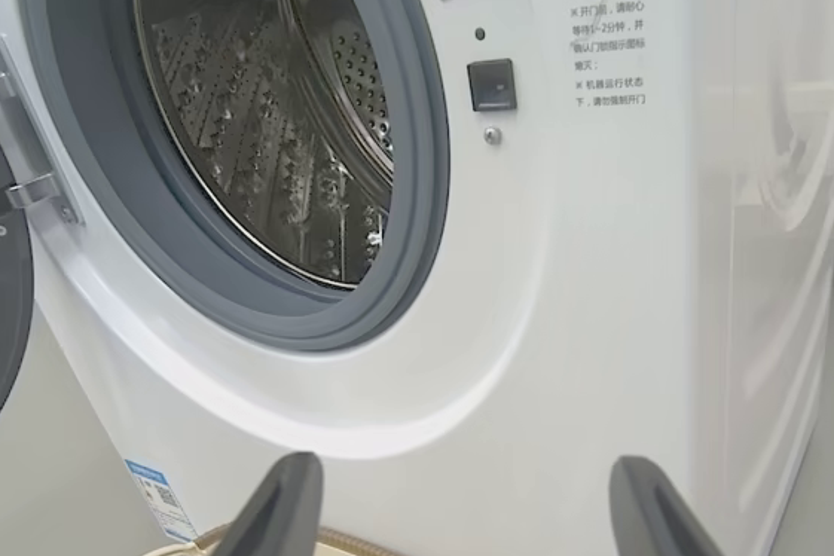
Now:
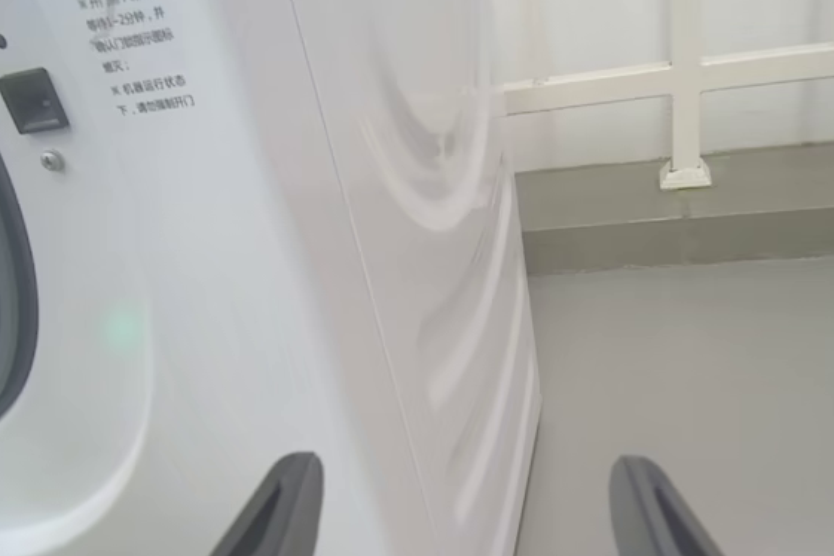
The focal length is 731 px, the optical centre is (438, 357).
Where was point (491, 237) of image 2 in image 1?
[815, 240]
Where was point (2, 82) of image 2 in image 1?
[471, 67]
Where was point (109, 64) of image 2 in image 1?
[580, 63]
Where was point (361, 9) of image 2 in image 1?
[775, 20]
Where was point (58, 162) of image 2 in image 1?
[497, 137]
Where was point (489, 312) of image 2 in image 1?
[802, 318]
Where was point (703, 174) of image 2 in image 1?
out of view
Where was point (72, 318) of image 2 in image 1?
[463, 267]
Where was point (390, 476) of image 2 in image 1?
[713, 454]
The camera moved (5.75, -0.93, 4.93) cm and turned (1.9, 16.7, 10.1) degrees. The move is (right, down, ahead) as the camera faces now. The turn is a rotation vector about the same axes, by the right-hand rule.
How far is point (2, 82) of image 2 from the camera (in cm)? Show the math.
In image 1: (471, 67)
Lens distortion: small
Without the rotation = (471, 67) rotated by (-1.9, -16.7, -10.1) degrees = (205, 102)
Disparity in x = 205 − 2 = 203 px
Pixels from centre = 205 − 438 = -233 px
Depth = (focal length × move right − pixels from centre × move ahead) / disparity = (731 × 5.75 − (-233) × 4.93) / 203 = (4203.25 − (-1148.69)) / 203 = 5351.94 / 203 = 26.4 cm
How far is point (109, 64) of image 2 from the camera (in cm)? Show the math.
In image 1: (580, 63)
Lens distortion: small
Without the rotation = (580, 63) rotated by (-1.9, -16.7, -10.1) degrees = (315, 91)
Disparity in x = 315 − 109 = 206 px
Pixels from centre = 315 − 438 = -123 px
Depth = (focal length × move right − pixels from centre × move ahead) / disparity = (731 × 5.75 − (-123) × 4.93) / 206 = (4203.25 − (-606.39)) / 206 = 4809.64 / 206 = 23.3 cm
